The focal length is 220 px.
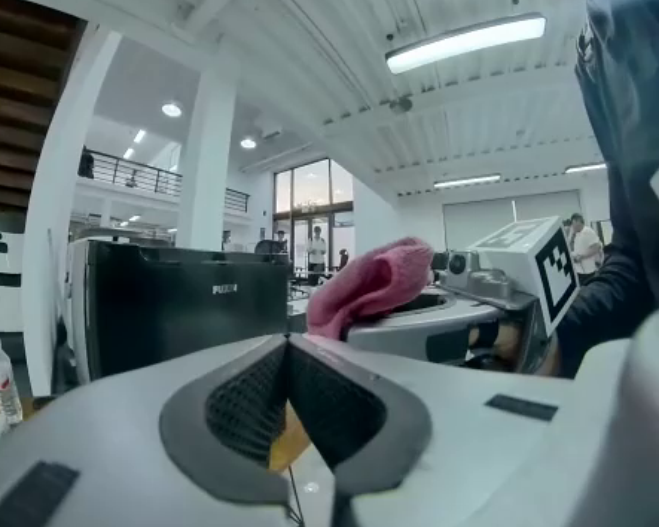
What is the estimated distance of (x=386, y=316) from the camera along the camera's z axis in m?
0.148

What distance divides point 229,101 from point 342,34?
1074mm

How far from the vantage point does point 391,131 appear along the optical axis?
281.6cm

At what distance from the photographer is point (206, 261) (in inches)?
13.84

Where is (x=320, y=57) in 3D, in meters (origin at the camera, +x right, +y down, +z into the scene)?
(0.004, -1.780, 1.483)

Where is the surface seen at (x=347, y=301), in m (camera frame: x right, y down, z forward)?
(0.011, 0.023, 0.142)

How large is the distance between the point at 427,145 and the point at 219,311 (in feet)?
12.570

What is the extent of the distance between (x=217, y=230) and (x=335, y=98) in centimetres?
196.9

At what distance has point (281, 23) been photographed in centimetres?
108.3

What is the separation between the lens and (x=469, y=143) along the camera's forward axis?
10.090ft

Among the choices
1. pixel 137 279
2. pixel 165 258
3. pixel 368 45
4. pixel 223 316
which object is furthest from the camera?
pixel 368 45

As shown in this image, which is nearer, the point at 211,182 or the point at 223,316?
the point at 223,316

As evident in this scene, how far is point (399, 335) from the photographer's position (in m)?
0.134

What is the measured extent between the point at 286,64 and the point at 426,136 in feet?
7.417

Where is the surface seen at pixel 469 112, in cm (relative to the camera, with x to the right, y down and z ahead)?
(184.4, -177.2, 228.6)

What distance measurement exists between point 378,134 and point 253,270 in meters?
3.167

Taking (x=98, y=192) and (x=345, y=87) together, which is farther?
(x=98, y=192)

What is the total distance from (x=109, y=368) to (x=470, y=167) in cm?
495.9

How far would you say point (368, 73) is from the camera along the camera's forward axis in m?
1.716

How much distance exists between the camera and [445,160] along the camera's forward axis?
12.163 feet

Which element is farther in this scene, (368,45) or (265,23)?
(368,45)

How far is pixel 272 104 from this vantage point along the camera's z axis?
179.3 centimetres

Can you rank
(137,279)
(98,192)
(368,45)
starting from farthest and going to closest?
(98,192) > (368,45) > (137,279)
